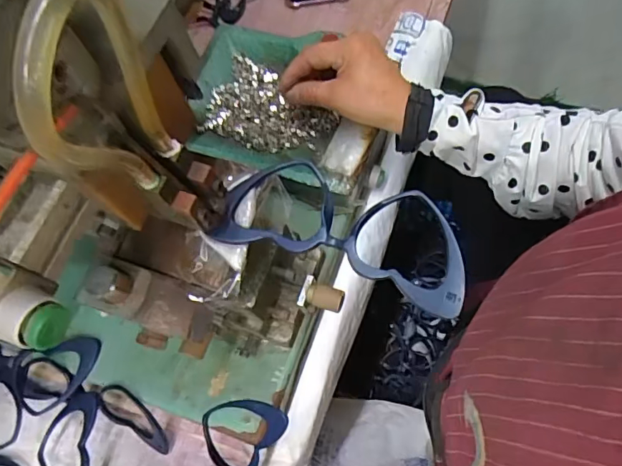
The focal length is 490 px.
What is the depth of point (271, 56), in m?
0.46
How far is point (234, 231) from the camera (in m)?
0.27
